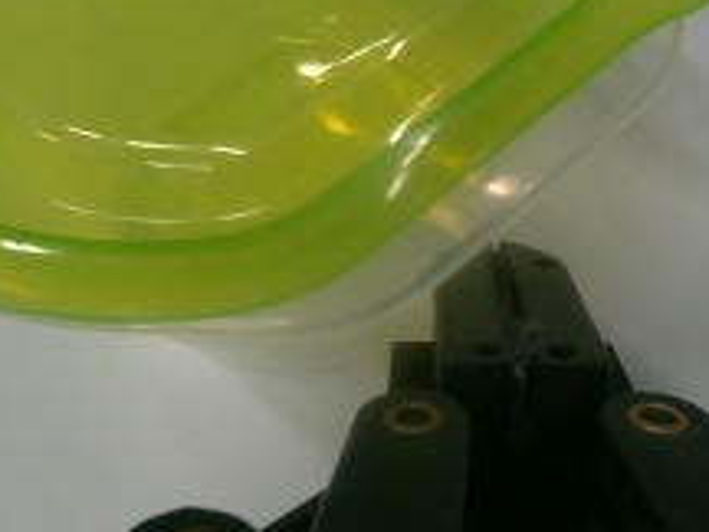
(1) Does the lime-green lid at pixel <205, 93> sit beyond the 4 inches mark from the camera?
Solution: Yep.
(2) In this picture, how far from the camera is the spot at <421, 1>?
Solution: 6.0 inches.
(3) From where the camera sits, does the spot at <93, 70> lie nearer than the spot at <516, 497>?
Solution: Nope.
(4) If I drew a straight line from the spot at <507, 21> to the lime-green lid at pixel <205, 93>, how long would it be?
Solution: 2.5 inches.
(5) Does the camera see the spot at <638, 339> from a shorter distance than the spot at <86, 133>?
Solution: Yep.
